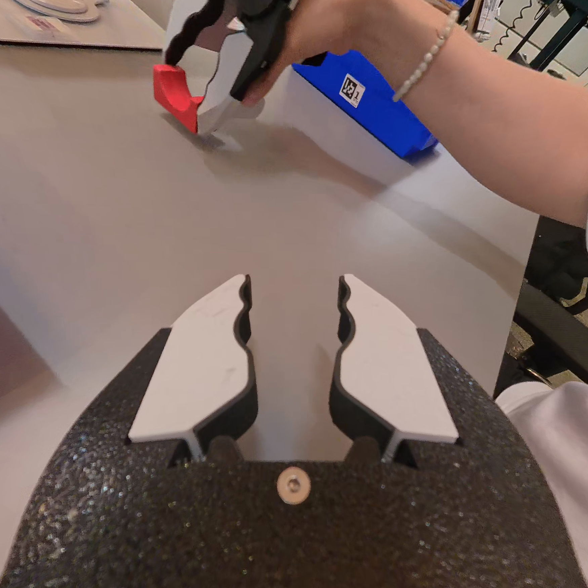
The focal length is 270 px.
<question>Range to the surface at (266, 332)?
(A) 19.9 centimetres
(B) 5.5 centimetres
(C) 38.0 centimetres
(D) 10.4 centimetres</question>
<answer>(A)</answer>
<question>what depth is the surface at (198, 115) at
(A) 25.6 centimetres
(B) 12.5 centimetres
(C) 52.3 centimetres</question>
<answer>(A)</answer>
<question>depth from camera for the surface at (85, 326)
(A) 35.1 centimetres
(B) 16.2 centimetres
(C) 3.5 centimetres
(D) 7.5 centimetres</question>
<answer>(B)</answer>
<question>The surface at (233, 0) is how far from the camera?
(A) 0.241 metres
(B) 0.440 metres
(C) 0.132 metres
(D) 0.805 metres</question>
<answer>(A)</answer>
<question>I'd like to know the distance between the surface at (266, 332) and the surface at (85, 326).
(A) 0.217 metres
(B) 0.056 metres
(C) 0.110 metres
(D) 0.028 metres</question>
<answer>(C)</answer>
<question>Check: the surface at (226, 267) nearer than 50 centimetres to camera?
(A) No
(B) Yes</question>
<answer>(B)</answer>
